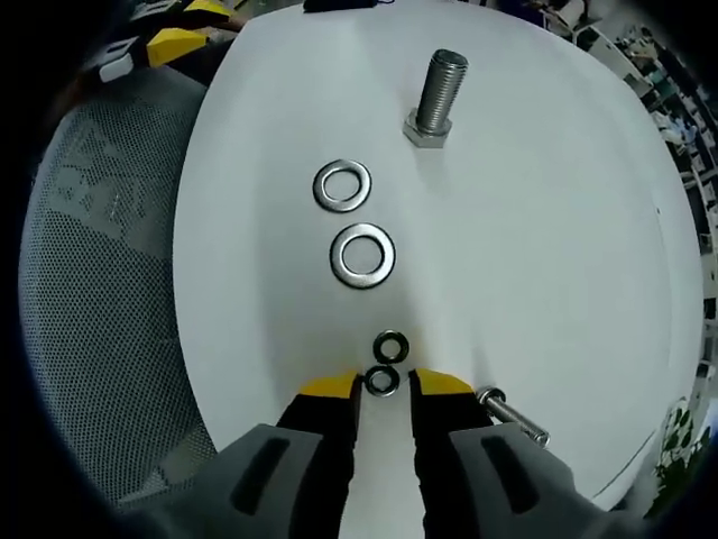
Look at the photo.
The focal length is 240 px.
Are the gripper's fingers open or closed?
Partly open
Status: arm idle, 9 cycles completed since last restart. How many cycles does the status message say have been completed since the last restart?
The status message says 9 cycles have been completed.
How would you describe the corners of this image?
The corners are dark, with a heavy vignette like that of a wide-angle lens.
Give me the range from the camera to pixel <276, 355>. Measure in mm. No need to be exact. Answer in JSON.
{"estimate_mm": 124}
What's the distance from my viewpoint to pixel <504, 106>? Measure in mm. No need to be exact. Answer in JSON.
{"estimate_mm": 151}
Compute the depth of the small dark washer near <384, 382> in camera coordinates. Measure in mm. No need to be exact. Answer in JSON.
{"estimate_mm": 120}
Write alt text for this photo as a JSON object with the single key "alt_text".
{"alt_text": "Wide-angle view of a gripper with yellow-marked fingers over a white table holding metal hardware."}
